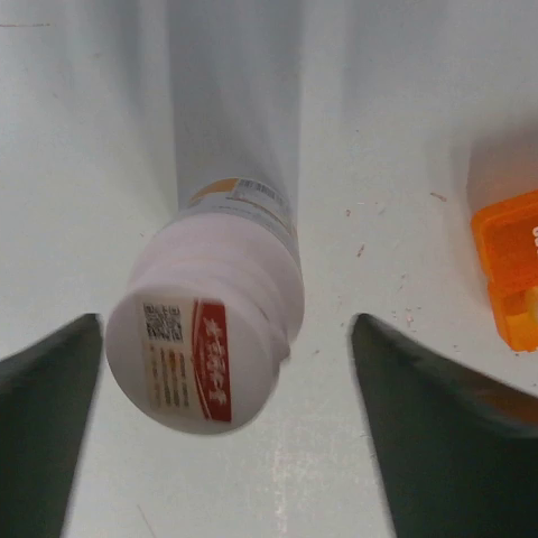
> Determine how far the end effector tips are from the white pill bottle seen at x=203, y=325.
2.0 in in a straight line.
